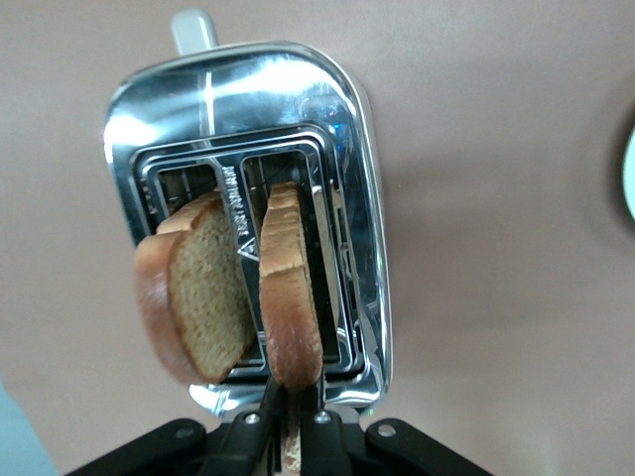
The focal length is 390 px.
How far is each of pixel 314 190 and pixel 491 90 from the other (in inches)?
9.10

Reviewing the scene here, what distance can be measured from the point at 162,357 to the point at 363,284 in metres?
0.119

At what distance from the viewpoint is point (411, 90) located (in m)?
0.350

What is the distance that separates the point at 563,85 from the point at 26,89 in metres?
0.522

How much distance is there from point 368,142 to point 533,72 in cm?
22.4

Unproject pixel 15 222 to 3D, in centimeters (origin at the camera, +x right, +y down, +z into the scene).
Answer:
(-36.7, -2.4, 45.8)

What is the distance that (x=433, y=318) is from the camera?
43.4cm

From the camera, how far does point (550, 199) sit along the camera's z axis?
0.370 metres

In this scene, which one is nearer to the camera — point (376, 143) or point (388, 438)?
point (388, 438)

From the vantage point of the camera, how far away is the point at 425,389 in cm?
47.2

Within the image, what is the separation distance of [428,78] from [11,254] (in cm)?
52.7

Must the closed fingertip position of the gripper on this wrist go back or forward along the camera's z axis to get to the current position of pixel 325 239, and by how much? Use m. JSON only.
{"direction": "forward", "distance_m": 0.055}

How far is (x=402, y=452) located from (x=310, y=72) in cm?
16.6

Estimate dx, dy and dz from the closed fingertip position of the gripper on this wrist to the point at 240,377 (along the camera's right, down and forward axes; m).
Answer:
(-0.044, 0.030, 0.099)

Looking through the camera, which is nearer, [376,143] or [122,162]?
[122,162]

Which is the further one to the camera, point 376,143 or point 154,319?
point 376,143

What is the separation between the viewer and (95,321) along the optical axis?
49.9cm

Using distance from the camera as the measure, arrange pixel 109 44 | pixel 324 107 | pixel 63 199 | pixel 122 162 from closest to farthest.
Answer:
pixel 324 107 < pixel 122 162 < pixel 109 44 < pixel 63 199

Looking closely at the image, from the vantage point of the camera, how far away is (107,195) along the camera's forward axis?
1.409 ft

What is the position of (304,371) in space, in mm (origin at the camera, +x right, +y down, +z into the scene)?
(-6, 49, 147)

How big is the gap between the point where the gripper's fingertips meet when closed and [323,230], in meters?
0.088

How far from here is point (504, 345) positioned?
43.5 cm

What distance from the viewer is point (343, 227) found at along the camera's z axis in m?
0.216

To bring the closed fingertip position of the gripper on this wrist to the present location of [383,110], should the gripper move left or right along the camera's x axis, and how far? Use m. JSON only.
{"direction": "right", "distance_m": 0.069}

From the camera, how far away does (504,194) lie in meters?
0.374

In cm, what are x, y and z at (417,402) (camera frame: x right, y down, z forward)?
(12.1, 20.1, 48.1)

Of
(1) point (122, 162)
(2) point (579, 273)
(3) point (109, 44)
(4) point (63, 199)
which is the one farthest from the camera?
(4) point (63, 199)
